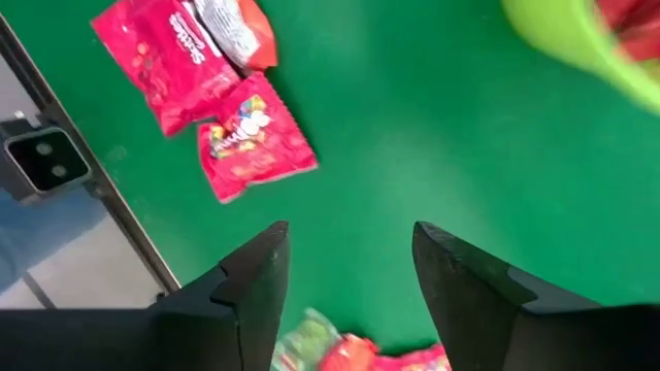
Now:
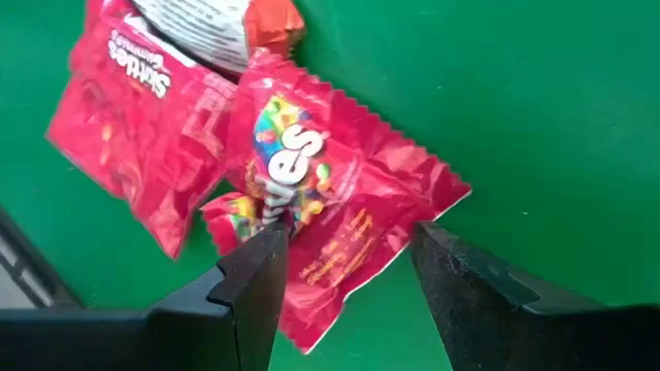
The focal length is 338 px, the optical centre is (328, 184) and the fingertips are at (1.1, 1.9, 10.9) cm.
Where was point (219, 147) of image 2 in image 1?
[218, 100]
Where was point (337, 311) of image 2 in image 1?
[241, 189]
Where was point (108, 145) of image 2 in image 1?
[142, 57]
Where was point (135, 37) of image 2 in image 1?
[191, 24]
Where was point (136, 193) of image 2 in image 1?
[159, 97]
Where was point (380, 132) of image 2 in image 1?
[292, 126]
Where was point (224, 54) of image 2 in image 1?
[234, 54]
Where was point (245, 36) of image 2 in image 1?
[249, 60]
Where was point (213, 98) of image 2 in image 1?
[225, 78]
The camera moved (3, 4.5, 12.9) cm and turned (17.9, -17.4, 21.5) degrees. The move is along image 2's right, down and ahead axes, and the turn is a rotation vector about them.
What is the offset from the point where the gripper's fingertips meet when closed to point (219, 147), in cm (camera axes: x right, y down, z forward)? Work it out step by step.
Same point in image 1: (218, 100)
Lens distortion: small
Without the rotation = (218, 100) rotated by (-17.9, 17.4, -21.5) degrees = (321, 232)
Shift in x = 321 - 219 = 102 px
Pixels from centre = 321 - 328 = -7 px
Depth = (focal length × move right - pixels from centre × move ahead) / shift = (338 × 3 - (-7) × 12.9) / 102 = (1014 - (-90.3)) / 102 = 1104.3 / 102 = 10.8 cm
Right of the camera = (x - centre x) × depth / focal length = (219 - 328) × 10.8 / 338 = -3.5 cm
Down from the camera = (y - centre y) × depth / focal length = (147 - 184) × 10.8 / 338 = -1.2 cm
Offset = (right, down, depth) - fingertips = (-3.5, -1.2, 10.8) - (1.1, 1.9, 10.9) = (-4.6, -3.1, -0.1) cm
Is that point where the fingertips would close? no
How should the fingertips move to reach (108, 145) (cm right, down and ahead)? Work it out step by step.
Same point in image 1: (142, 57)
Lens distortion: small
Without the rotation = (142, 57) rotated by (-17.9, 17.4, -21.5) degrees = (253, 221)
Shift in x = 253 - 108 = 145 px
Pixels from centre = 253 - 328 = -75 px
Depth = (focal length × move right - pixels from centre × move ahead) / shift = (338 × 3 - (-75) × 12.9) / 145 = (1014 - (-967.5)) / 145 = 1981.5 / 145 = 13.7 cm
Right of the camera = (x - centre x) × depth / focal length = (108 - 328) × 13.7 / 338 = -8.9 cm
Down from the camera = (y - centre y) × depth / focal length = (145 - 184) × 13.7 / 338 = -1.6 cm
Offset = (right, down, depth) - fingertips = (-8.9, -1.6, 13.7) - (1.1, 1.9, 10.9) = (-10.0, -3.5, 2.8) cm
Is that point where the fingertips would close? no
